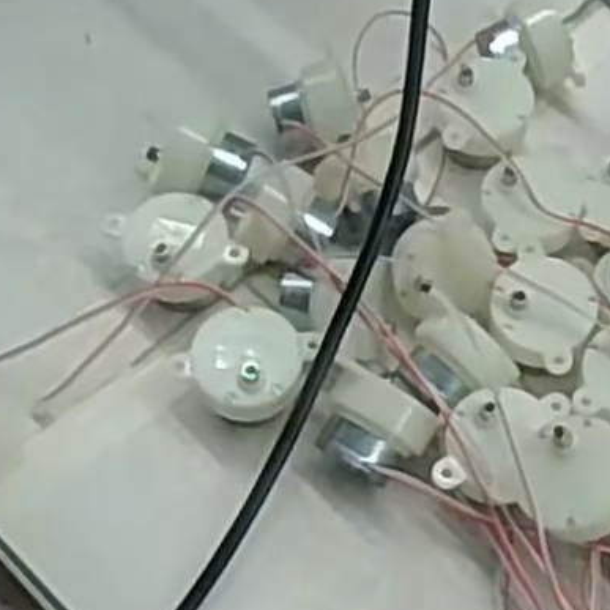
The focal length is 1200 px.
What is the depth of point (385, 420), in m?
0.34
